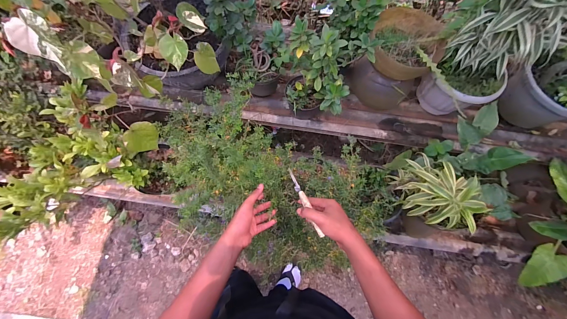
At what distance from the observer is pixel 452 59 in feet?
2.55

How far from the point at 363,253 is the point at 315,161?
37.7 centimetres

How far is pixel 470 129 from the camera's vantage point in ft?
2.40

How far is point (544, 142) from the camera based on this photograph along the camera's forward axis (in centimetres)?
100.8

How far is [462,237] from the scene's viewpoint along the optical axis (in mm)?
1136

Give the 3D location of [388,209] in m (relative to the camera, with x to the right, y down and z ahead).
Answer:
(0.434, 0.206, 0.998)

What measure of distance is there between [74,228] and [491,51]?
2265 mm

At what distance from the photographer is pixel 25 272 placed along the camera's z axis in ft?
4.93

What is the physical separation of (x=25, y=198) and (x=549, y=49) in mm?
1408

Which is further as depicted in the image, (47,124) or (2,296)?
(2,296)

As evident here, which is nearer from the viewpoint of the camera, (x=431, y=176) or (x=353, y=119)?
(x=431, y=176)

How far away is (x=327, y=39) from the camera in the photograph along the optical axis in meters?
0.60

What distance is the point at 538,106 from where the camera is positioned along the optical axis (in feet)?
2.86

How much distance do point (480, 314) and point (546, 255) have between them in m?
0.69

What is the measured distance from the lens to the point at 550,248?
0.93m

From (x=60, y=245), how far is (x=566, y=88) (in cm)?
263.2

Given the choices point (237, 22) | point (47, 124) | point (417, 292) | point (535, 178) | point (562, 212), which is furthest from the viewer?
point (417, 292)

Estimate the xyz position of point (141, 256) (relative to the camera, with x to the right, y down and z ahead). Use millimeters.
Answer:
(-888, 607, 1501)

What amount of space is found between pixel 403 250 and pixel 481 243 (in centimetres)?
43.2

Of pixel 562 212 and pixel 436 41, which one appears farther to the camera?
pixel 562 212

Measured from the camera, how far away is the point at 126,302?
4.668ft

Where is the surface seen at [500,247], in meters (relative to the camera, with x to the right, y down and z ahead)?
(1.010, 0.412, 1.123)

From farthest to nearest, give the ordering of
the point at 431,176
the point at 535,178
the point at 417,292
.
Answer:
1. the point at 417,292
2. the point at 535,178
3. the point at 431,176
